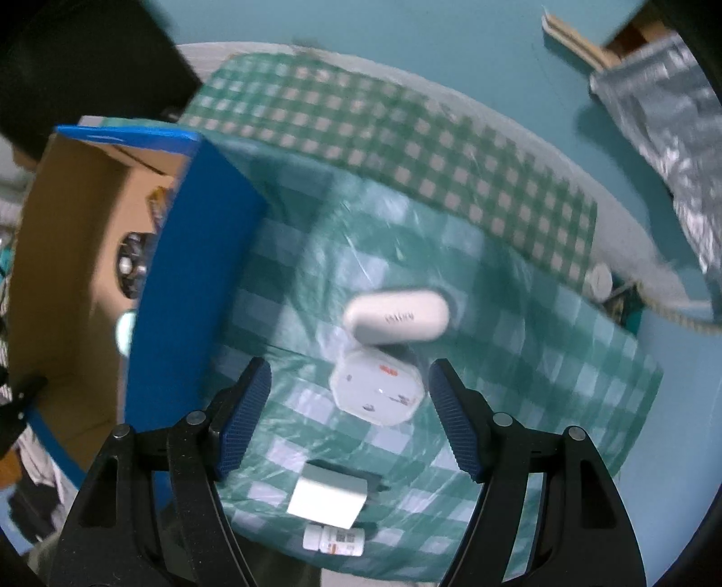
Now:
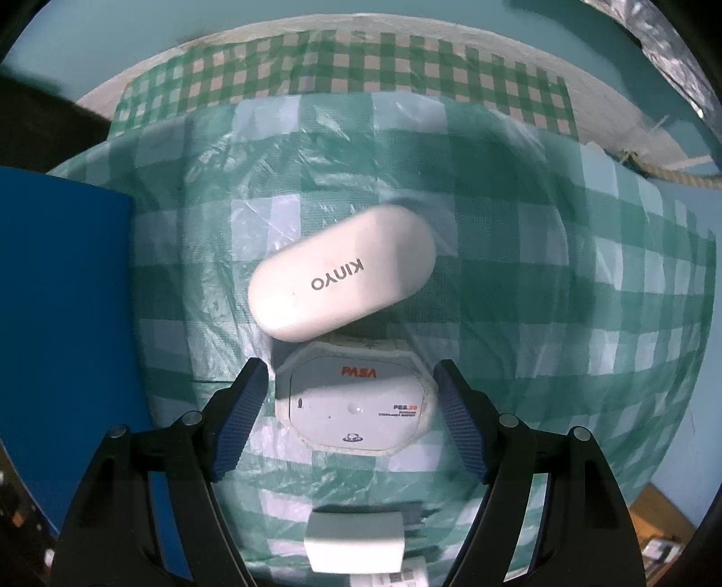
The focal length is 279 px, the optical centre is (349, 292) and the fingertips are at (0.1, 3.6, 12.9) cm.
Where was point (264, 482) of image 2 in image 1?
[282, 430]
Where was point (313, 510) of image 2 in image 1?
[307, 462]
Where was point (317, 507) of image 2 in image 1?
[311, 460]
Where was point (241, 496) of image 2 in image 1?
[254, 438]
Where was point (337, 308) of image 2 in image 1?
[393, 334]
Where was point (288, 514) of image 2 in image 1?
[284, 461]
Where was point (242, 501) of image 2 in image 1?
[253, 442]
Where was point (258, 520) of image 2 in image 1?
[255, 462]
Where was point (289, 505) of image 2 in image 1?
[290, 454]
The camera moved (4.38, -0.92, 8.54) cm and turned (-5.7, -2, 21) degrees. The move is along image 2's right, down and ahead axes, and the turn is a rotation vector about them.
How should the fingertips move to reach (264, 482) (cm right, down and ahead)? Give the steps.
Same point in image 1: (282, 430)
Lens distortion: too large to triangulate
Depth ≈ 13.4 cm
Right of the camera ≈ -5.1 cm
Down from the camera ≈ 11.5 cm
Offset = (right, down, depth) - fingertips = (-5.1, 11.5, 13.4) - (0.1, 3.6, 12.9) = (-5.2, 7.9, 0.5) cm
Between the fingers? no
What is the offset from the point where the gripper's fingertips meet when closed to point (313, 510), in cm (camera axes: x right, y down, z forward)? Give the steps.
Same point in image 1: (307, 462)
Lens distortion: too large to triangulate
Depth ≈ 13.5 cm
Right of the camera ≈ -2.3 cm
Down from the camera ≈ 13.8 cm
Offset = (right, down, depth) - fingertips = (-2.3, 13.8, 13.5) - (0.1, 3.6, 12.9) = (-2.4, 10.2, 0.6) cm
Between the fingers? no
